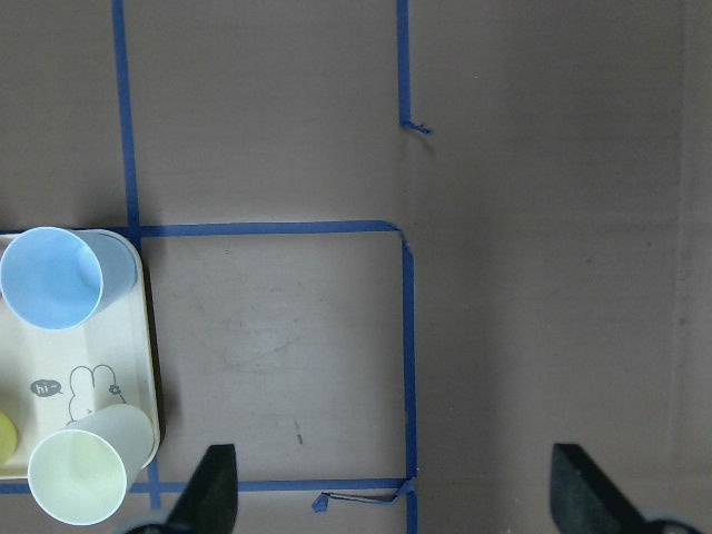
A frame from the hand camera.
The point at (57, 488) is 7 cm above the table.
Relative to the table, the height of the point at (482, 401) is 0 cm.
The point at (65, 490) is 6 cm above the table.
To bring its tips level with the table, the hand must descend 30 cm.
